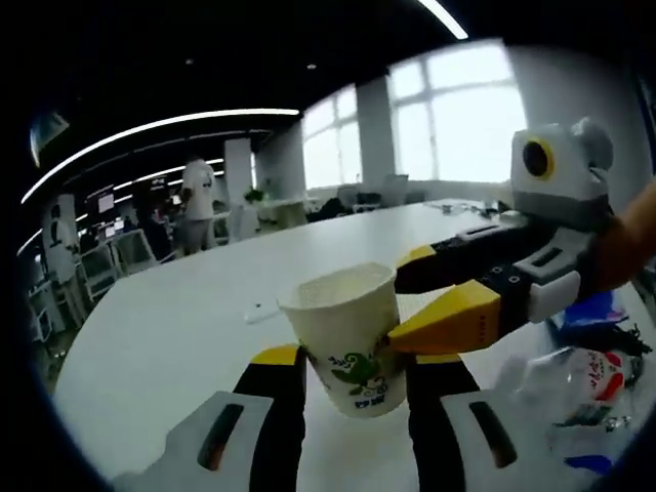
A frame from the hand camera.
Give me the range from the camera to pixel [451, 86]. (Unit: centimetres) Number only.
174.6
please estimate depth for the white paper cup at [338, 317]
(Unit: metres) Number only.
0.085
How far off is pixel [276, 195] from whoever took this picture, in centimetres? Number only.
553.3
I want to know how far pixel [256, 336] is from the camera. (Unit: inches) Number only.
9.3
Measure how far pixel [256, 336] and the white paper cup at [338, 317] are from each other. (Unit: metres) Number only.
0.201
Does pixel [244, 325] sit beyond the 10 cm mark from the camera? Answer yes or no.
yes
